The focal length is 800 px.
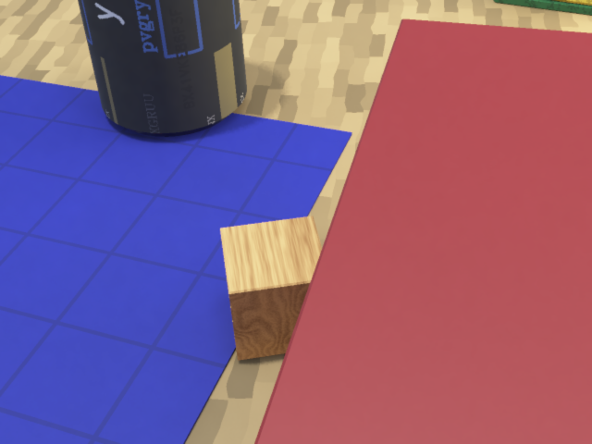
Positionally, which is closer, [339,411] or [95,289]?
[339,411]

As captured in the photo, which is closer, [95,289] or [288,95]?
[95,289]

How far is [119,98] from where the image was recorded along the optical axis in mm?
383

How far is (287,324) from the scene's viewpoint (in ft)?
0.91

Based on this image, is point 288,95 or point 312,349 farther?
point 288,95

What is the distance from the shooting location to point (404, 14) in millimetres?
493

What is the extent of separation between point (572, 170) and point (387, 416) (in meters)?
0.09

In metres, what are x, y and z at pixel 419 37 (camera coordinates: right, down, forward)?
(0.040, -0.060, 0.262)

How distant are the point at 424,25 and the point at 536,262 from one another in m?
0.12

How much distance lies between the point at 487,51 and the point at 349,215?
0.303 feet

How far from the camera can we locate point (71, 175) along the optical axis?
0.38 metres

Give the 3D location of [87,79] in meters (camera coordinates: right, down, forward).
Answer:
(-0.116, -0.080, 0.447)

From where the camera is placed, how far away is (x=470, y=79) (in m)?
0.24

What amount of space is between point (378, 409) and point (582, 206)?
0.257 feet

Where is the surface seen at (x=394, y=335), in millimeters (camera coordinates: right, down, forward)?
(20, 23, 163)

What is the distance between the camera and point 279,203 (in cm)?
35.2

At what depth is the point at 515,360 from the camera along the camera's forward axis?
157mm

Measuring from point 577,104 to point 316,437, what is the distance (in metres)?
0.13

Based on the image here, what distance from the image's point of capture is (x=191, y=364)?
0.28 meters

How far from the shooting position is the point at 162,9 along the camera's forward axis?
34.9 centimetres

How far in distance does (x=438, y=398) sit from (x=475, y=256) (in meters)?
0.04

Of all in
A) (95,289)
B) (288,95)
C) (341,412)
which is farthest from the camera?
(288,95)

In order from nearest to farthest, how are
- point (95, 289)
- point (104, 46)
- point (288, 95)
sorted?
point (95, 289), point (104, 46), point (288, 95)
